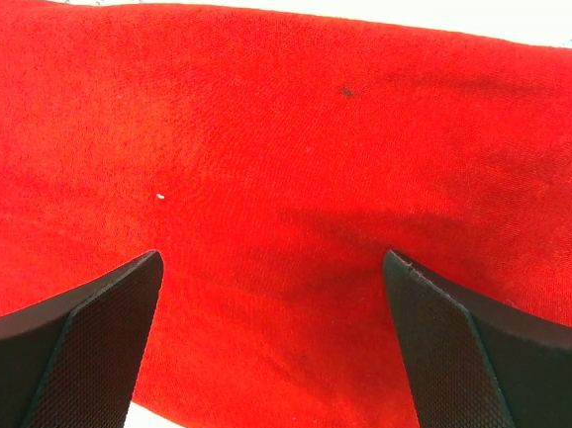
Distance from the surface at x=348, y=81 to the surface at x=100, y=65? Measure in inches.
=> Roughly 4.2 in in a straight line.
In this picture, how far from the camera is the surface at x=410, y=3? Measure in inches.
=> Somewhere near 5.0 in.
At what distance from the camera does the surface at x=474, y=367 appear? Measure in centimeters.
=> Approximately 8.2 cm.
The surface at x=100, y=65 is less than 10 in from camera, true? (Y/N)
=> Y.
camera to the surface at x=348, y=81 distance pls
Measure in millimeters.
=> It's 135 mm away.
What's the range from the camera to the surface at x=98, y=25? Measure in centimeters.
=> Estimated at 15.7 cm.
